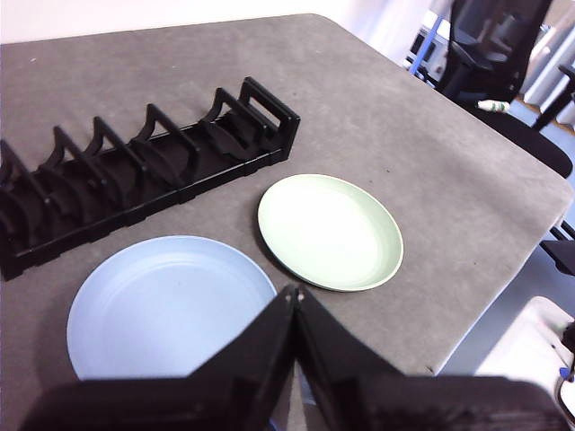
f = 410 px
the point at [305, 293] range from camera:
5 inches.
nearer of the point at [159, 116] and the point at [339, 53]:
The point at [159, 116].
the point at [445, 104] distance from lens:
37 inches.
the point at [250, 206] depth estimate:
22 inches.
